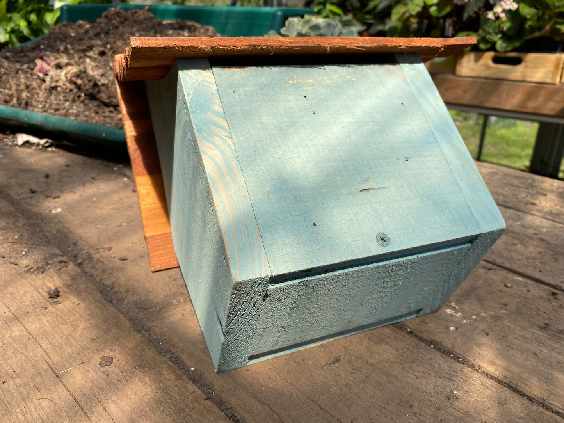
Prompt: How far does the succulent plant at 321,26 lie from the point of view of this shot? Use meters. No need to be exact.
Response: Depth: 0.82 m.

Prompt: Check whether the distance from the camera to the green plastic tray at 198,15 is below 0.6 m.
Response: No

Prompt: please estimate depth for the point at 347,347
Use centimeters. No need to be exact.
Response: Its depth is about 39 cm.

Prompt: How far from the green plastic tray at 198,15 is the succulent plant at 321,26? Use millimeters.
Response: The distance is about 293 mm.

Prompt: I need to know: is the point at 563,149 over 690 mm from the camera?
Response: Yes

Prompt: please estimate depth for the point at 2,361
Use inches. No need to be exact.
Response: About 14 in from the camera.

